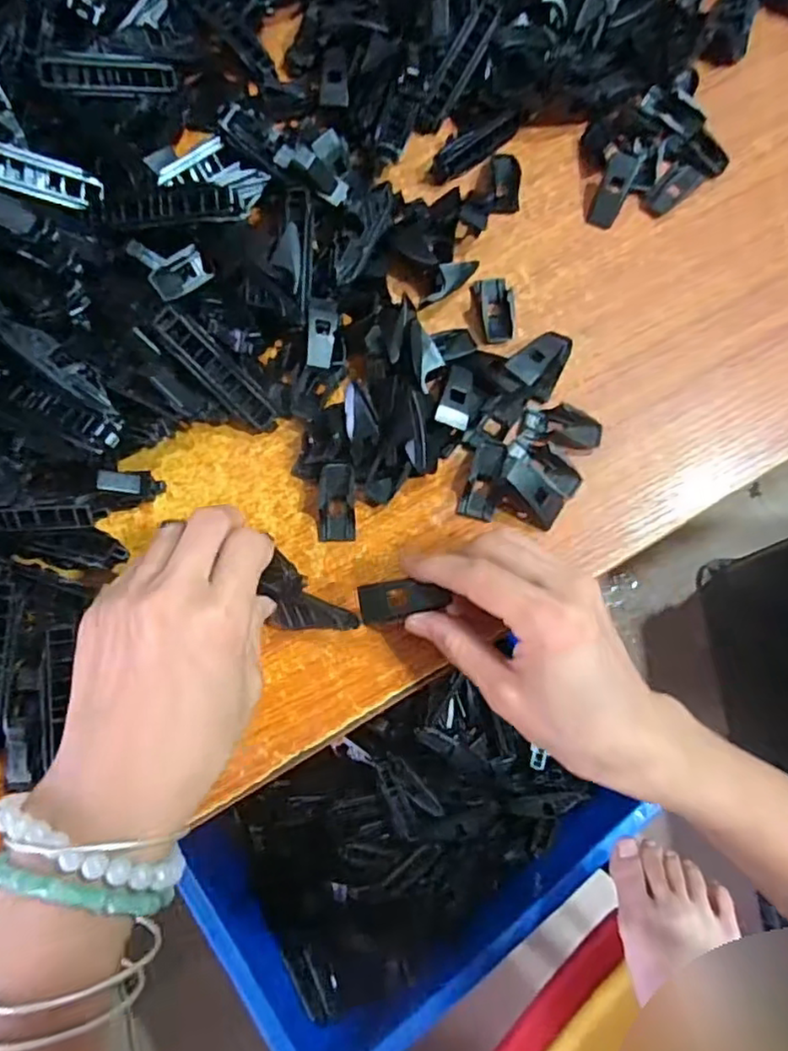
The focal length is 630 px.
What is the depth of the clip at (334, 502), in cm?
32.6
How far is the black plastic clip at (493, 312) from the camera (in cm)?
36.0
